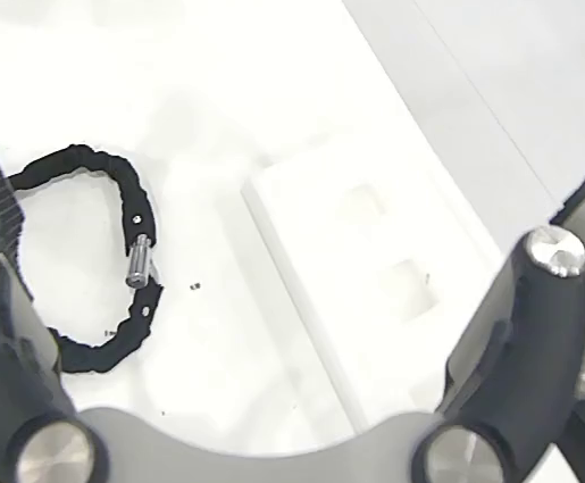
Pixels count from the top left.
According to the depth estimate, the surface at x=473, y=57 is 1.448 m from the camera.
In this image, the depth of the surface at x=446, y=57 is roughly 1.429 m.
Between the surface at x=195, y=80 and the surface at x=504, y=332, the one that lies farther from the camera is the surface at x=195, y=80.
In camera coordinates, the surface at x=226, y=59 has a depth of 0.607 m.
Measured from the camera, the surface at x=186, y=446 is 0.069 m away.
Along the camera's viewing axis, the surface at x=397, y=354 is 0.522 m out.
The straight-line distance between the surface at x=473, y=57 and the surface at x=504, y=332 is 1.535 m.
